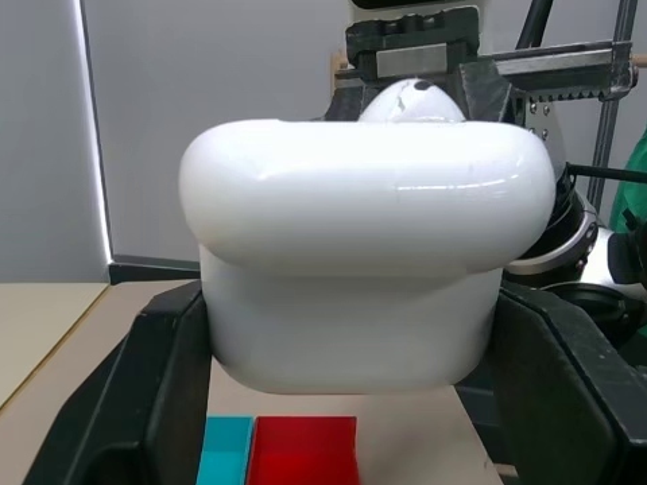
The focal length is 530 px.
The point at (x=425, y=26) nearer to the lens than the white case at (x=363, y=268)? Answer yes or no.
No.
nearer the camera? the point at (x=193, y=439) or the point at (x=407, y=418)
The point at (x=193, y=439).
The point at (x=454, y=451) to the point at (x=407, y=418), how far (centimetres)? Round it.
5cm.
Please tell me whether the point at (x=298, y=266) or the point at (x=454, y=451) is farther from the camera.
The point at (x=454, y=451).
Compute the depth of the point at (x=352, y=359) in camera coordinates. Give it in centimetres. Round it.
9cm.
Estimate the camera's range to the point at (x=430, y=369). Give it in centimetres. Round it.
9cm.
